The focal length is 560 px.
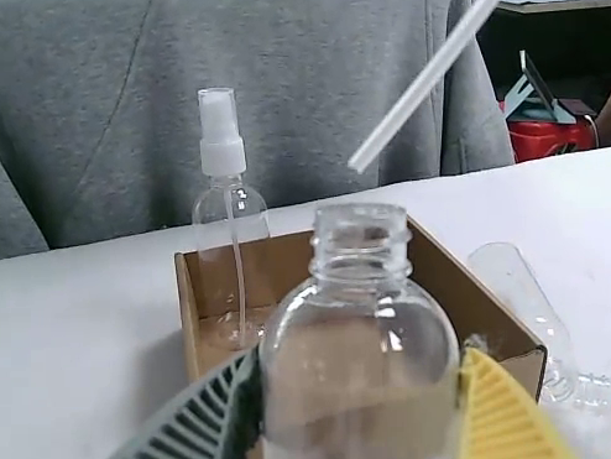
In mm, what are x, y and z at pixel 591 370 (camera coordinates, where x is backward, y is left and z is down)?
(-292, -154, 76)

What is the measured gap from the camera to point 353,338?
0.353 ft

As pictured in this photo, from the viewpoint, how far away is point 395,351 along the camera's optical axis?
10.8 cm

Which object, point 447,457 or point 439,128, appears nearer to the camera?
point 447,457

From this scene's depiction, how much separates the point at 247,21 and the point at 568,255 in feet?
1.003

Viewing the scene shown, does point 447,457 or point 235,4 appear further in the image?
point 235,4

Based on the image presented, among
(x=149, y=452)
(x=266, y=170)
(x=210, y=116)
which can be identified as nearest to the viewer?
(x=149, y=452)

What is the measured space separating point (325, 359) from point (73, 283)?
1.191 feet

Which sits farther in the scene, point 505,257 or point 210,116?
point 505,257

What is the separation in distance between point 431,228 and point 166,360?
9.33 inches

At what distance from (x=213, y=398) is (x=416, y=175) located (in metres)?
0.498

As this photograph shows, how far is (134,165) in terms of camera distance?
0.495 metres

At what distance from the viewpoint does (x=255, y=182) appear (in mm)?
527

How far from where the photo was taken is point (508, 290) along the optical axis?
36.0 centimetres

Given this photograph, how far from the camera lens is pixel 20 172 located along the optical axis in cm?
48.5

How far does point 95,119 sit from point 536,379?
1.272 feet

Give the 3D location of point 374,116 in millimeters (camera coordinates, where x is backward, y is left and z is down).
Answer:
(-528, -65, -106)

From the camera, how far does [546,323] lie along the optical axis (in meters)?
0.328

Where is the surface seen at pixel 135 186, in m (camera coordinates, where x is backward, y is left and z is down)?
(-0.503, 0.150, -0.038)

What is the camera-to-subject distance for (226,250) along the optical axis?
32.6cm

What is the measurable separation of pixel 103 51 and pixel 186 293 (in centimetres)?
23.9

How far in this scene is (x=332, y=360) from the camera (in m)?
0.107

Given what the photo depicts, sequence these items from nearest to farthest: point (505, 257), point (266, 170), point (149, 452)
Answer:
point (149, 452) < point (505, 257) < point (266, 170)
